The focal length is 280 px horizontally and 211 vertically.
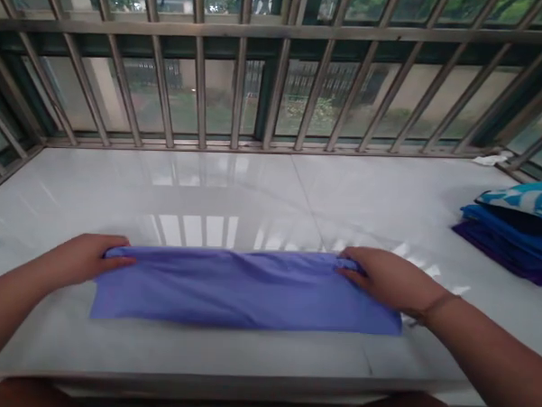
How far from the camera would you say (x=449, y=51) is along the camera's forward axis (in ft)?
2.253

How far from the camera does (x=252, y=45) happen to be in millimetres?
612

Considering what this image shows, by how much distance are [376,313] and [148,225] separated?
107.7 cm

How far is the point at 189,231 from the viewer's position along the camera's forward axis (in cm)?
134.4

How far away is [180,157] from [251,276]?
60.2 cm

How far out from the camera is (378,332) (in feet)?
1.604

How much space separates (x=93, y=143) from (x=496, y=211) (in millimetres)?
1059

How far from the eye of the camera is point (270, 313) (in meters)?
0.469

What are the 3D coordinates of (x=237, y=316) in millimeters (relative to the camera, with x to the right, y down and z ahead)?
(-56, 222, 459)

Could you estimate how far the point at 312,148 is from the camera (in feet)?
2.999

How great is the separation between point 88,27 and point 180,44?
0.703 ft

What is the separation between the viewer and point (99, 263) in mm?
397

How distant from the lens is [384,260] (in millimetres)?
447

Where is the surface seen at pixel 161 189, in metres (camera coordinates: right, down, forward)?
(-0.424, -0.069, 1.022)

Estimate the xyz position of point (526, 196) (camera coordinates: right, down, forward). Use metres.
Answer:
(0.460, -0.025, 0.611)

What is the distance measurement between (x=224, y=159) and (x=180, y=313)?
0.629 metres

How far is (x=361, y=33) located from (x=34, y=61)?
76.3 centimetres

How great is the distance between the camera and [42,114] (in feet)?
2.383
